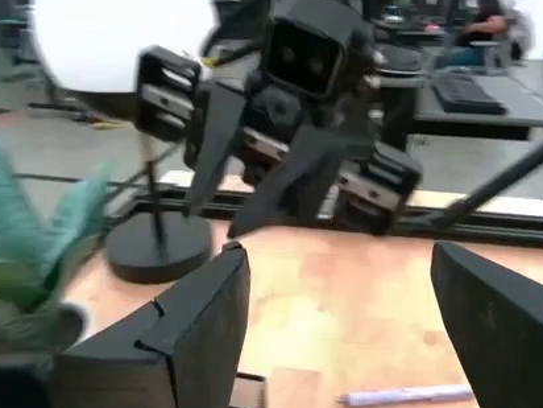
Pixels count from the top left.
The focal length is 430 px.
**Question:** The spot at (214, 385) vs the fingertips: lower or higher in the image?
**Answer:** Lower.

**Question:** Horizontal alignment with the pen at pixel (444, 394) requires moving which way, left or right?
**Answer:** Right.

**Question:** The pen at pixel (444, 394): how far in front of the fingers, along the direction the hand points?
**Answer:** ~8.5 in.

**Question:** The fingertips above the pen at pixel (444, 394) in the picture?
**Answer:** Yes.

